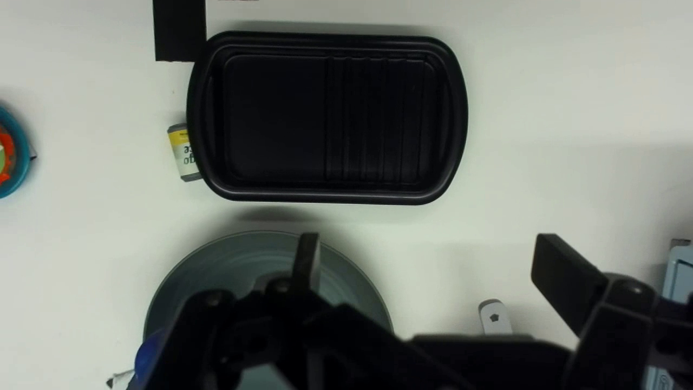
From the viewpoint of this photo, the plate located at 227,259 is 40.1 cm away.
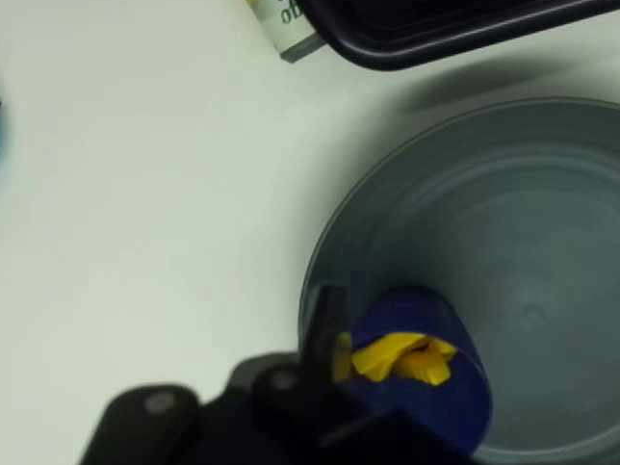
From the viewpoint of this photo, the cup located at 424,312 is 34.0 cm away.
